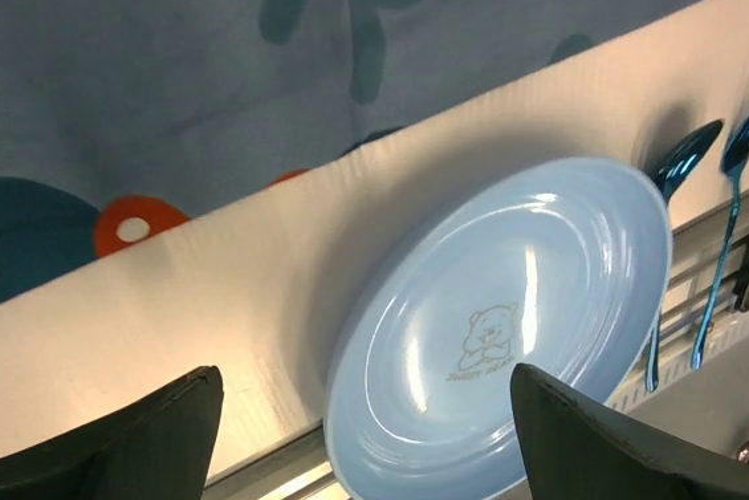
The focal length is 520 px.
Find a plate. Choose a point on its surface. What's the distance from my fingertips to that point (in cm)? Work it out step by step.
Where the fingertips would meet: pixel (364, 376), depth ≈ 14.9 cm
Plate: pixel (544, 275), depth ≈ 26.3 cm
Ahead = object depth − fingertip depth = 26.3 − 14.9 = 11.4 cm
Right of the fingertips ≈ 9.2 cm
Down from the fingertips ≈ -3.7 cm
Total distance = √(ahead² + right² + down²) = √(11.4² + 9.2² + (-3.7)²) = 15.1 cm
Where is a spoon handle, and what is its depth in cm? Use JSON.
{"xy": [696, 358], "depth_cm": 38.1}
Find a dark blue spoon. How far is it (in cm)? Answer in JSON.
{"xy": [739, 149], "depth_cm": 28.6}
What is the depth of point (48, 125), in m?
0.132
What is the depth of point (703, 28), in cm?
22.6
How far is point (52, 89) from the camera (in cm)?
12.9
